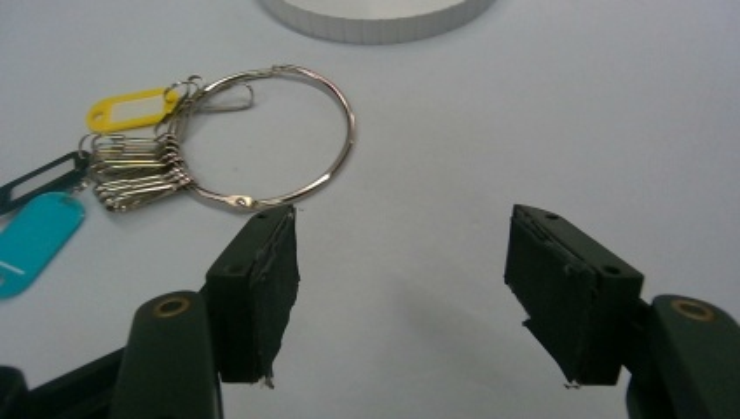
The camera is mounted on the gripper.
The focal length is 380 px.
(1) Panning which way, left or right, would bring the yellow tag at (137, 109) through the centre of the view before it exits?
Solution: left
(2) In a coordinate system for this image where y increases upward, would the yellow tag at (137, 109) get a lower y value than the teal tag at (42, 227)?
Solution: no
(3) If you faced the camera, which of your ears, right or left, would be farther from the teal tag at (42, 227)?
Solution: left
